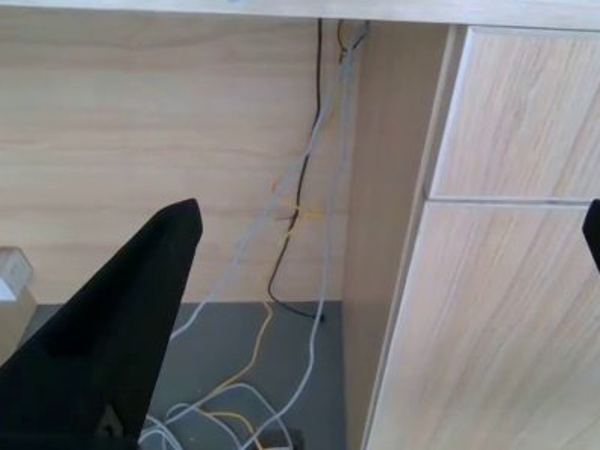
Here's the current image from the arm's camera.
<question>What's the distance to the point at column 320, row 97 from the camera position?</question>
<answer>Roughly 84.2 cm</answer>
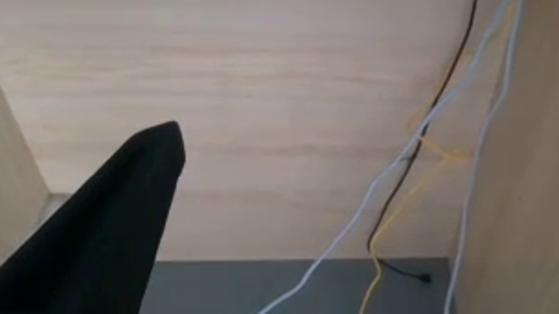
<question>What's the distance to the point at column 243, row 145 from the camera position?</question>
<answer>Roughly 101.3 cm</answer>
